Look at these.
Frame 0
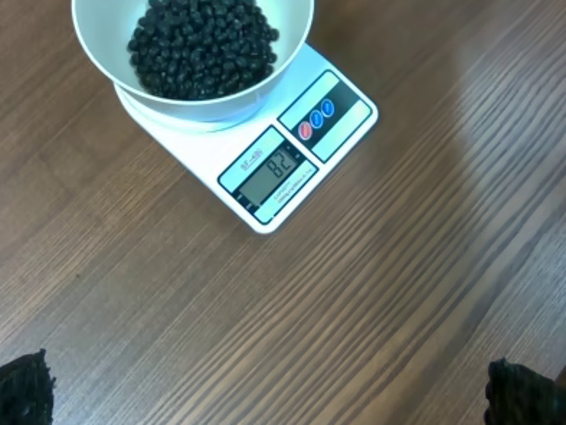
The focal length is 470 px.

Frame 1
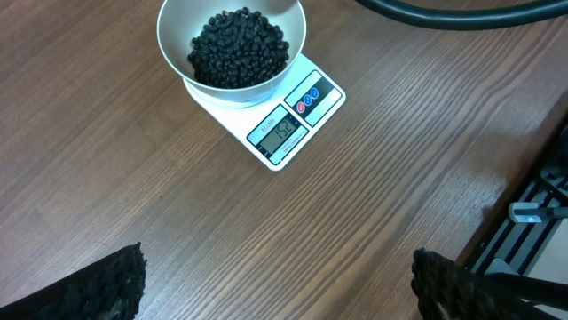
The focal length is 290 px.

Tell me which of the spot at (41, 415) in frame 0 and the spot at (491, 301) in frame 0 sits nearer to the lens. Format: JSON {"estimate": "spot at (41, 415) in frame 0"}
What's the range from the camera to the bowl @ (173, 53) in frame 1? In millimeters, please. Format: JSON {"estimate_mm": 338}
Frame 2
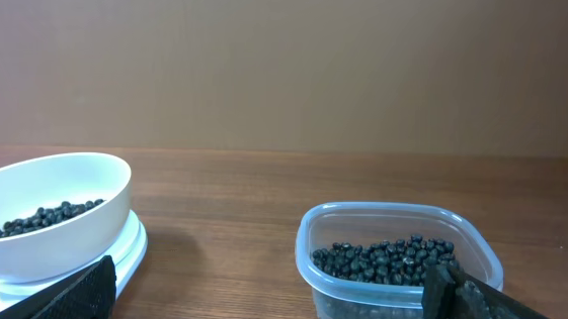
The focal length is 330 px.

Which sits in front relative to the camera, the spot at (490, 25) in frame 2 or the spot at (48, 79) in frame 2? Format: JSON {"estimate": "spot at (490, 25) in frame 2"}
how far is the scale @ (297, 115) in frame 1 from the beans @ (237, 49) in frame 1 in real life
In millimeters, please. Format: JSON {"estimate_mm": 114}
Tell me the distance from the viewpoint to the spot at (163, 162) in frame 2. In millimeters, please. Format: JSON {"estimate_mm": 590}
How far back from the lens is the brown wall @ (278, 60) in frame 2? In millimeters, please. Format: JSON {"estimate_mm": 562}
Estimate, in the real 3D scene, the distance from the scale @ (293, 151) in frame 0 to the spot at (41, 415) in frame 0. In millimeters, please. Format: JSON {"estimate_mm": 314}
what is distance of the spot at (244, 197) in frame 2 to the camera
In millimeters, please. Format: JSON {"estimate_mm": 486}
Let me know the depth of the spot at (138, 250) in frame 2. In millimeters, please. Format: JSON {"estimate_mm": 348}
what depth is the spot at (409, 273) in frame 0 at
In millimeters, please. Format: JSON {"estimate_mm": 387}
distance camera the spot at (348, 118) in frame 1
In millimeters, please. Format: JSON {"estimate_mm": 414}
